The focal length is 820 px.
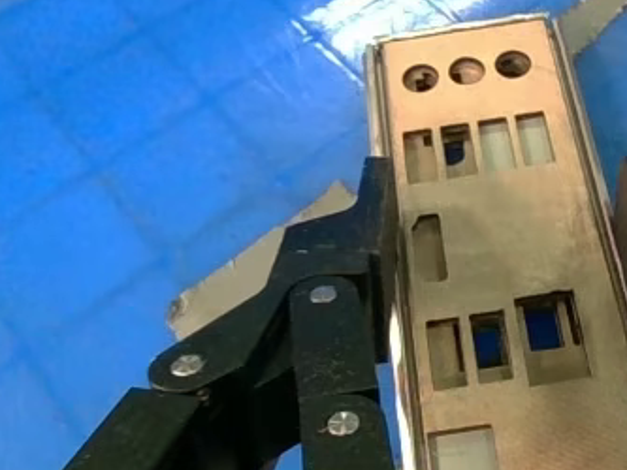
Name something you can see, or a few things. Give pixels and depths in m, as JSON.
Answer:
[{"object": "metal plate", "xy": [503, 326], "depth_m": 0.150}]

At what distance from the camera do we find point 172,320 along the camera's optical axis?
16.9 cm

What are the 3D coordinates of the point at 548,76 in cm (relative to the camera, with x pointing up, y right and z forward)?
(3.5, 5.2, 17.5)

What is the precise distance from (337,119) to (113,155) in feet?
0.164

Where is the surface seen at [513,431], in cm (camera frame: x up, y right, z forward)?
(-3.4, 3.4, 13.9)

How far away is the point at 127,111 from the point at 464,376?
10.1 centimetres

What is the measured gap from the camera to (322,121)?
18.8 cm

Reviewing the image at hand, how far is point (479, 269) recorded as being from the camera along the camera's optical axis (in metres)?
0.156

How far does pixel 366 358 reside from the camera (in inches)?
4.14

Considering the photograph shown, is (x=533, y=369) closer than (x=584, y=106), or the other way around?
(x=533, y=369)

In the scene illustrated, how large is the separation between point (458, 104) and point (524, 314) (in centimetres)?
5.0

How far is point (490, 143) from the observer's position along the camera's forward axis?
171mm

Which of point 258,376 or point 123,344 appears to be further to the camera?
point 123,344

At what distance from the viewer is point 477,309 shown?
5.96 inches

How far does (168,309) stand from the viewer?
0.171m

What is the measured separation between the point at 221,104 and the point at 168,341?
0.189 ft

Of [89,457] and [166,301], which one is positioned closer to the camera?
[89,457]

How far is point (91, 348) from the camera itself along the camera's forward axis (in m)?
0.169
